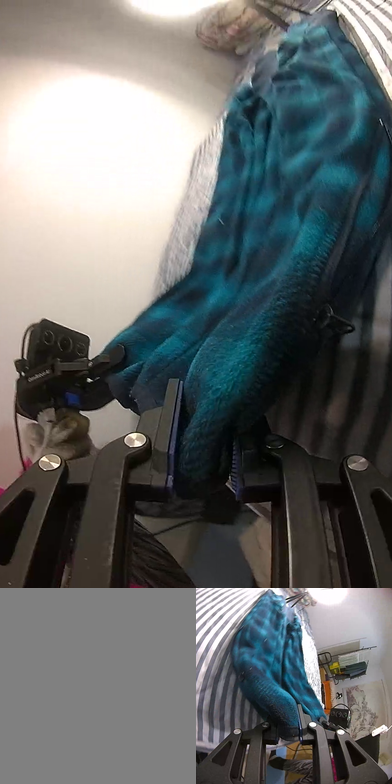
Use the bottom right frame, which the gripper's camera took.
Operator: Distance of the teal fleece jacket seen at [264, 658] from the lens (meters)?
Robot: The depth is 0.201 m.
Operator: Distance of pixel [291, 656] from the lens (meters)?
Robot: The depth is 0.292 m.
Operator: Distance of pixel [316, 687] from the lens (meters)?
Robot: The depth is 0.579 m.
